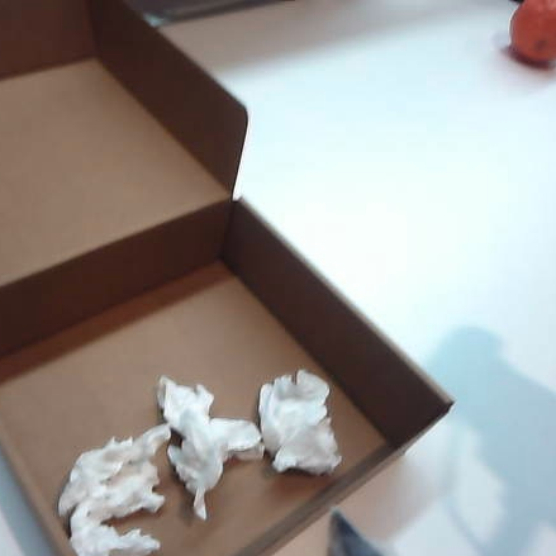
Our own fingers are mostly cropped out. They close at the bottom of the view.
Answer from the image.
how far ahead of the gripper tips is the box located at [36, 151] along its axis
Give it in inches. ~12 inches
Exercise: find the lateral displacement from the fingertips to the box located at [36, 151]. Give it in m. 0.10 metres left
